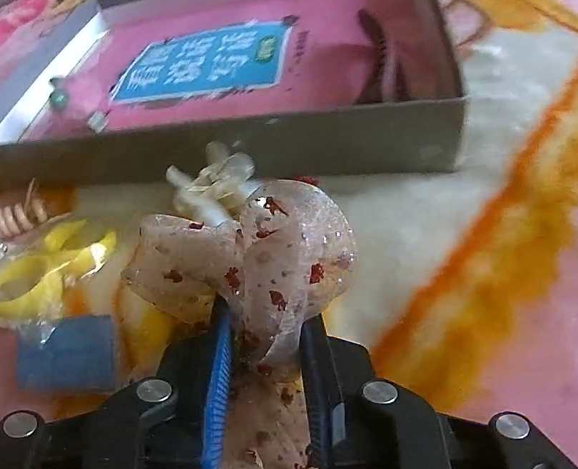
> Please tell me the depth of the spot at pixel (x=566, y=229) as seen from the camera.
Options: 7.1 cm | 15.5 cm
15.5 cm
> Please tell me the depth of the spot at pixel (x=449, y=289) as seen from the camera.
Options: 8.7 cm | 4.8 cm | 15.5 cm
15.5 cm
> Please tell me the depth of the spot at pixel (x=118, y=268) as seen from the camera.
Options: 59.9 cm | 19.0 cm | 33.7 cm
19.0 cm
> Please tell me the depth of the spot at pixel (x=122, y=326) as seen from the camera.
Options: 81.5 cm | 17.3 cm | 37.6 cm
17.3 cm
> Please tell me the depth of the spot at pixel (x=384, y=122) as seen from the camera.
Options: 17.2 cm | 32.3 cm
17.2 cm
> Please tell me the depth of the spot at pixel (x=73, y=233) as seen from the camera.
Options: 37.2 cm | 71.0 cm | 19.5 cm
19.5 cm
